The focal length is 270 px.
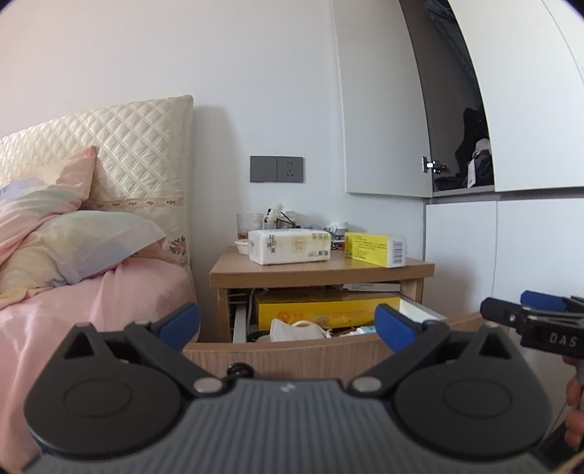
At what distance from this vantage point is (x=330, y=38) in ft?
2.694

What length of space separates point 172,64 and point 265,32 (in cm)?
36.1

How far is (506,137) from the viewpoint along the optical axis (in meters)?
0.494

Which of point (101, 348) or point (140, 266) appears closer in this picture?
point (101, 348)

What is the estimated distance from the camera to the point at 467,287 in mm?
701

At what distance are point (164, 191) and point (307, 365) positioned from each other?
62.1 cm

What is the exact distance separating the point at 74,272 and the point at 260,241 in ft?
1.070

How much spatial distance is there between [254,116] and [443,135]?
73.1 centimetres

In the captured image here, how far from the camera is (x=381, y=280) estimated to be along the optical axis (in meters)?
0.439

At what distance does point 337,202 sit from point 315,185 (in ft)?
0.303

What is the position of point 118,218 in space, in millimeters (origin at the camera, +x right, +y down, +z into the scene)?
(-338, -48, 457)

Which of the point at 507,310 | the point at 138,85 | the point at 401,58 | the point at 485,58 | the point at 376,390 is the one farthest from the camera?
the point at 401,58

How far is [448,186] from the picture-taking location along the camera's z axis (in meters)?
0.839

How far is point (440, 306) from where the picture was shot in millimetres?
827

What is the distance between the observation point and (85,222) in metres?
0.380

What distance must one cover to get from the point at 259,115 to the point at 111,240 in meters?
0.620

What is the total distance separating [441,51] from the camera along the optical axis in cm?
84.7

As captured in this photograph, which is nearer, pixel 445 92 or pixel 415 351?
pixel 415 351

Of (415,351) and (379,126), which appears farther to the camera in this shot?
(379,126)

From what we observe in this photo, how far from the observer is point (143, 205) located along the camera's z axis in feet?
2.122

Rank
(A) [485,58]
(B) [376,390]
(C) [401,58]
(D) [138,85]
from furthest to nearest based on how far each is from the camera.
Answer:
(C) [401,58] > (D) [138,85] > (A) [485,58] > (B) [376,390]

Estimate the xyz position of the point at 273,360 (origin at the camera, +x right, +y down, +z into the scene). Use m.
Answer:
(-0.013, 0.098, 0.211)

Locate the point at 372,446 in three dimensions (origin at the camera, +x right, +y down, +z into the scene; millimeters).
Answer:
(16, 39, 39)
